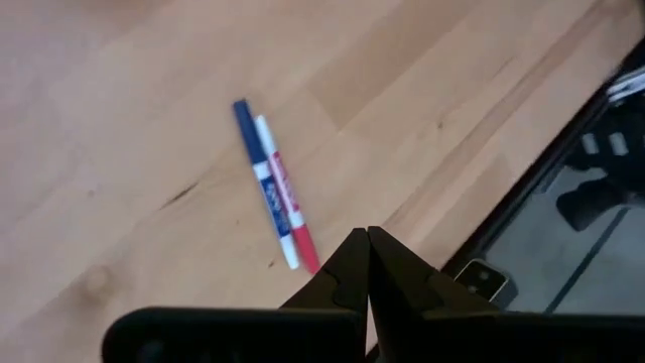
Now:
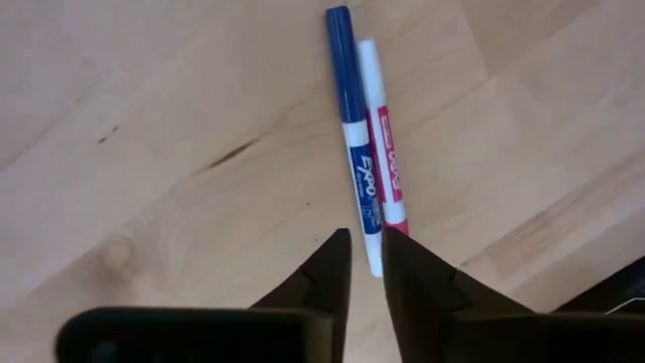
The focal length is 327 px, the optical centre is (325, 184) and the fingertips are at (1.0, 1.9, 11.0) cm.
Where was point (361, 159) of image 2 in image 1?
[268, 187]
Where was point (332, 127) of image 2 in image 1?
[245, 170]
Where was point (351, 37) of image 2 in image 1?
[249, 116]
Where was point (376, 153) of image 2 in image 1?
[277, 182]
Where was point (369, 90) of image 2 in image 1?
[265, 144]
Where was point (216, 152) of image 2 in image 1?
[169, 193]
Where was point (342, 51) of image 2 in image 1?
[246, 124]
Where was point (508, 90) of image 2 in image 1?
[352, 136]
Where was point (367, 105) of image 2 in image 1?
[266, 153]
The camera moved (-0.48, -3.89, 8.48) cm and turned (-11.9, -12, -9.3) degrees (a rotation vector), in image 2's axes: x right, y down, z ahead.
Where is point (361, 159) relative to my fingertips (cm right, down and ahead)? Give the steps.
Same point in image 1: (268, 187)
Lens distortion: small
Corrected for the turn = (268, 187) rotated by (11.9, 12, 9.3) degrees = (342, 115)
Shift in y = 115 - 159 = -44 px
Pixels from centre = 115 - 184 = -69 px
Depth = (focal length * move down - pixels from centre * move ahead) / shift = (327 * (-3.89) - (-69) * 8.48) / (-44) = (-1272.03 - (-585.12)) / (-44) = -686.91 / (-44) = 15.6 cm
Right of the camera = (x - centre x) * depth / focal length = (361 - 325) * 15.6 / 327 = 1.7 cm
Down from the camera = (y - centre y) * depth / focal length = (159 - 184) * 15.6 / 327 = -1.2 cm
From the fingertips = (right, down, depth) - fingertips = (1.7, -1.2, 15.6) - (1.0, 1.9, 11.0) = (0.7, -3.1, 4.6) cm
Would the fingertips close on that exact spot? no
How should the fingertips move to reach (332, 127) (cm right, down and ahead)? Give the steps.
Same point in image 1: (245, 170)
Lens distortion: small
Corrected for the turn = (245, 170) rotated by (11.9, 12, 9.3) degrees = (322, 94)
Shift in y = 94 - 127 = -33 px
Pixels from centre = 94 - 184 = -90 px
Depth = (focal length * move down - pixels from centre * move ahead) / shift = (327 * (-3.89) - (-90) * 8.48) / (-33) = (-1272.03 - (-763.2)) / (-33) = -508.83 / (-33) = 15.4 cm
Right of the camera = (x - centre x) * depth / focal length = (332 - 325) * 15.4 / 327 = 0.3 cm
Down from the camera = (y - centre y) * depth / focal length = (127 - 184) * 15.4 / 327 = -2.7 cm
From the fingertips = (right, down, depth) - fingertips = (0.3, -2.7, 15.4) - (1.0, 1.9, 11.0) = (-0.7, -4.6, 4.4) cm
Would the fingertips close on that exact spot? no
